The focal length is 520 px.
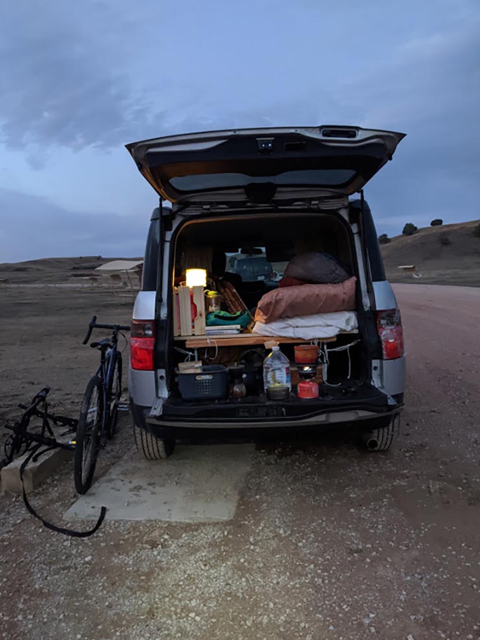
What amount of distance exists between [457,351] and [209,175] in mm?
6582

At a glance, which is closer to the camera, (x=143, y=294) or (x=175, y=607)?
(x=175, y=607)

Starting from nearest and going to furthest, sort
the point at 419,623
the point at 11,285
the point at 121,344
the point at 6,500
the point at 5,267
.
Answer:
the point at 419,623, the point at 6,500, the point at 121,344, the point at 11,285, the point at 5,267

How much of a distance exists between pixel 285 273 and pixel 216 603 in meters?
2.85

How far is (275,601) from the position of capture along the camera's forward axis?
2.52m

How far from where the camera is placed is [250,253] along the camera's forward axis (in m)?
6.12

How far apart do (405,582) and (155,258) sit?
263 centimetres

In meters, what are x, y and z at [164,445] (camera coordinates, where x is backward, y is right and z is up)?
(-4.11, -0.60, -1.00)

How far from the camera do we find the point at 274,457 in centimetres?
430

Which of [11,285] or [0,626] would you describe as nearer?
[0,626]

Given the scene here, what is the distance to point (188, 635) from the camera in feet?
7.56

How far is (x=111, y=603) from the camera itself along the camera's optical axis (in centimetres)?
253

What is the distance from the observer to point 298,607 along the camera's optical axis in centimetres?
247

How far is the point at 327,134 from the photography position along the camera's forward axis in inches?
126

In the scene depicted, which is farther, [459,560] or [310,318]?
[310,318]

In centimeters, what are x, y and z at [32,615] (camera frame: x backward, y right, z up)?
(-246, -100, -141)

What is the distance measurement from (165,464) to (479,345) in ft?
23.1

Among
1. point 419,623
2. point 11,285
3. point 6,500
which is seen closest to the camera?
point 419,623

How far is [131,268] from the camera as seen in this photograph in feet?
88.7

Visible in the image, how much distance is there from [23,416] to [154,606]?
2113 mm

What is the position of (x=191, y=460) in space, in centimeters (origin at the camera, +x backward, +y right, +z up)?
(-432, -41, -117)

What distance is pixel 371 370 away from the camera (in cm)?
375

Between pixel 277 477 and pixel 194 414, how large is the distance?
94 centimetres
